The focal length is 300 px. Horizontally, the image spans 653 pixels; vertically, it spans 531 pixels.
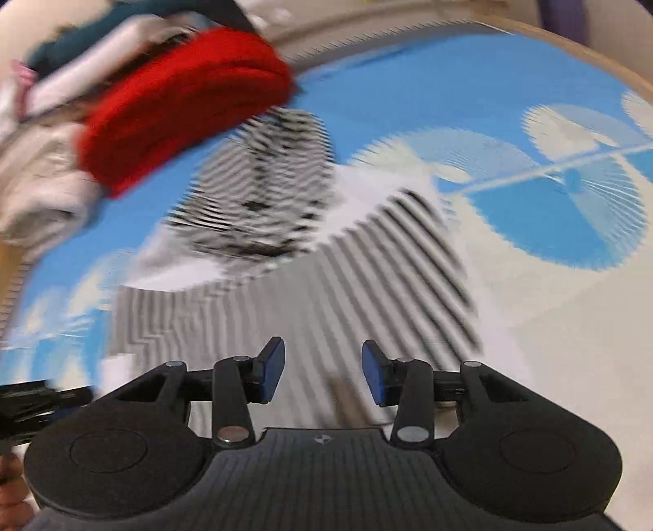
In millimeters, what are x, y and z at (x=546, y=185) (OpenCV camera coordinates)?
(277, -110, 294)

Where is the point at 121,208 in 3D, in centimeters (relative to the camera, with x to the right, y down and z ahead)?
(-55.5, -18.0, 69.4)

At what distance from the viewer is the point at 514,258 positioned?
261 millimetres

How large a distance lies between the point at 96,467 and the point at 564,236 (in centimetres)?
37.6

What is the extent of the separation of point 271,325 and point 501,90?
1.978ft

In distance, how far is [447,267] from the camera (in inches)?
11.16

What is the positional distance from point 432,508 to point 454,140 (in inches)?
18.39

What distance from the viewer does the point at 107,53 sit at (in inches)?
19.27

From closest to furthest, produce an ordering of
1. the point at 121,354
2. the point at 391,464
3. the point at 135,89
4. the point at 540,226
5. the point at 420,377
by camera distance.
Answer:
the point at 391,464
the point at 420,377
the point at 540,226
the point at 121,354
the point at 135,89

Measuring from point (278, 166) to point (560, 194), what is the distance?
40.9cm

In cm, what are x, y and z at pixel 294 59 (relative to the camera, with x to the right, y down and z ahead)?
(-10.8, -80.9, 94.7)

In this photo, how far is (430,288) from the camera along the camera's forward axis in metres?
0.276

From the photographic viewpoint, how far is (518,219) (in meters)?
0.284

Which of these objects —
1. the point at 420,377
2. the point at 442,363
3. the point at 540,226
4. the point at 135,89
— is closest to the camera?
the point at 420,377

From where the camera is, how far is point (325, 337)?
278 mm

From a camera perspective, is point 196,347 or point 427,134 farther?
point 427,134

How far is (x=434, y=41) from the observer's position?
0.727 meters

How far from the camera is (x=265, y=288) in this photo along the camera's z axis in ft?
1.093

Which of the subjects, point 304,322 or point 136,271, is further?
point 136,271

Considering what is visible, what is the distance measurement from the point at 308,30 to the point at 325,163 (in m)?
0.891

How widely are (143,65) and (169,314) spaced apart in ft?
2.245

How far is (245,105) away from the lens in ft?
2.112

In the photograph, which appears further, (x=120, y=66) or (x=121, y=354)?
(x=120, y=66)
